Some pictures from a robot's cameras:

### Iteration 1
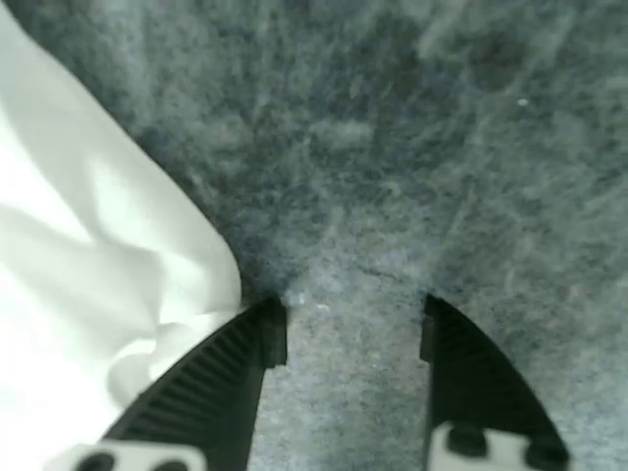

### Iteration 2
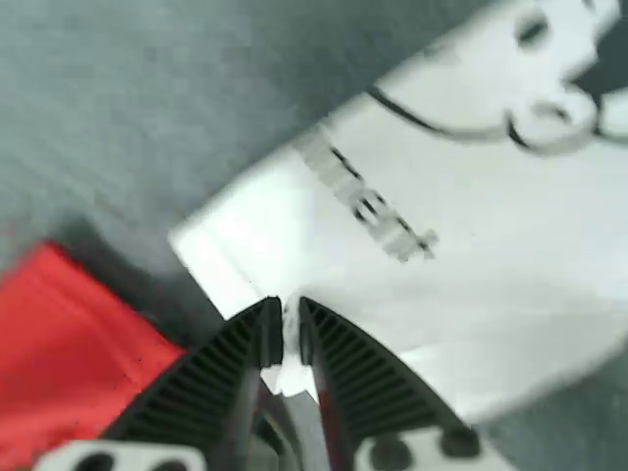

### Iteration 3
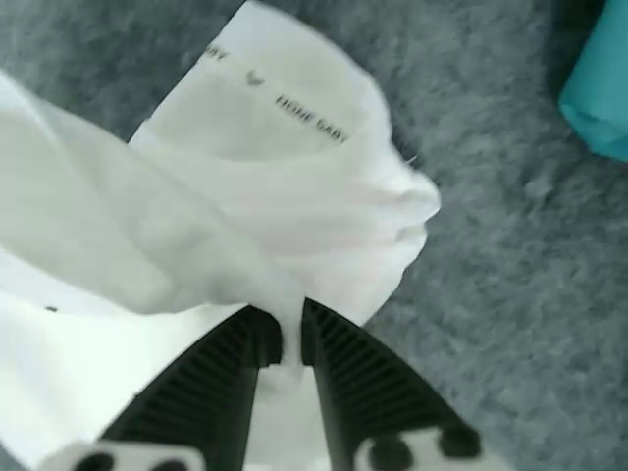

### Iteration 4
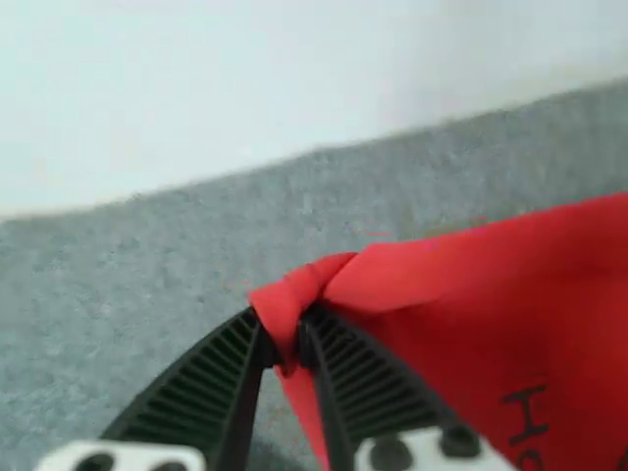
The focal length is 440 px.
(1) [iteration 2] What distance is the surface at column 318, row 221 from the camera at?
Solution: I'd say 17.8 cm.
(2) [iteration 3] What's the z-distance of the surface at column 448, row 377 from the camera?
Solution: It's roughly 19.0 cm from the lens.
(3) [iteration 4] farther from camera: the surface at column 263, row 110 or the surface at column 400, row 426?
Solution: Farther: the surface at column 263, row 110
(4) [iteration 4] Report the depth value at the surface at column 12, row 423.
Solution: Looks like 32.1 cm.
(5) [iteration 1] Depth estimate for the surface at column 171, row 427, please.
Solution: Maybe 8.5 cm.
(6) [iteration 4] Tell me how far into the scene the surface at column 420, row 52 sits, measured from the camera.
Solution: That's 31.0 cm.
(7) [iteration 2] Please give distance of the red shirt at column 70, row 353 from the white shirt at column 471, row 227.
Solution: They're about 16.8 cm apart.
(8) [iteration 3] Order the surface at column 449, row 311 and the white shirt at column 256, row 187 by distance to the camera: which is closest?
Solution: The white shirt at column 256, row 187 is nearer.
